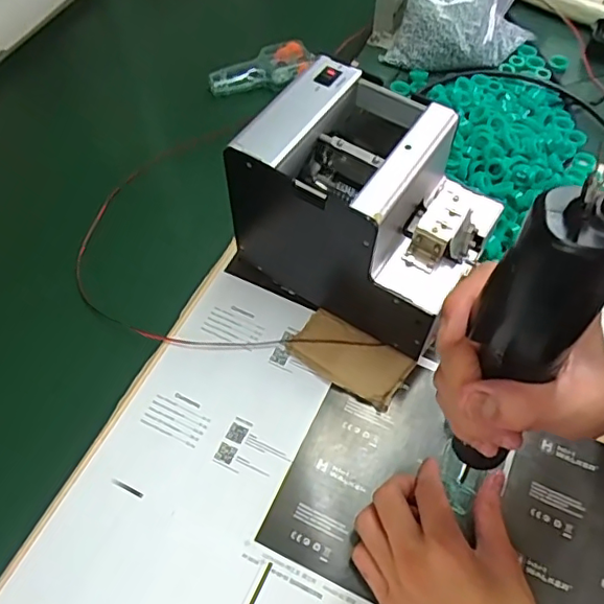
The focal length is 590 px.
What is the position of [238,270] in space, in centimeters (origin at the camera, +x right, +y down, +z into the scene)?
(-5.7, -2.9, 53.7)

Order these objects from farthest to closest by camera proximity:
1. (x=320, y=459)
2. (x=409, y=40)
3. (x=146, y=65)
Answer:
1. (x=146, y=65)
2. (x=409, y=40)
3. (x=320, y=459)

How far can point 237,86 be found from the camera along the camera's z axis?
0.674 m

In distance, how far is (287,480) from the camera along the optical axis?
1.443 feet

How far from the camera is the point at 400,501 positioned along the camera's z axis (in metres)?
0.394

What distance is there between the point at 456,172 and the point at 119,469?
0.404 metres

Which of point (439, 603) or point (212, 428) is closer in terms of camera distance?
point (439, 603)

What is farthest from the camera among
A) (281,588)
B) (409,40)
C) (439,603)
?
(409,40)

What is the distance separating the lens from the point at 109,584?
0.401 metres

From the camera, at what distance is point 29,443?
478 millimetres

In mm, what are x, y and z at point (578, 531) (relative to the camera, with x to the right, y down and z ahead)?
(198, 165, 424)

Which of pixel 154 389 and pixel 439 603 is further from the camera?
pixel 154 389

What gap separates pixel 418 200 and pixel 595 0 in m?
0.463

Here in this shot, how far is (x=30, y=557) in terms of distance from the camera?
405 mm

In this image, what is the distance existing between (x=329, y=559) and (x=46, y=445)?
0.246m

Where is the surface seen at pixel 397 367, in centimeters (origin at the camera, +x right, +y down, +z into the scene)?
(7.7, 5.3, 47.8)

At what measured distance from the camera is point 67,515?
1.378 ft

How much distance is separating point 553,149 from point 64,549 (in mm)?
562

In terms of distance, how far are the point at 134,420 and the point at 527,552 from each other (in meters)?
0.305

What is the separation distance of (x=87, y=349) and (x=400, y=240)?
284mm

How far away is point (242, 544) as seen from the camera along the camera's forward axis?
16.35 inches

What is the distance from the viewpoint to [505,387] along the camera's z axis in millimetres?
265
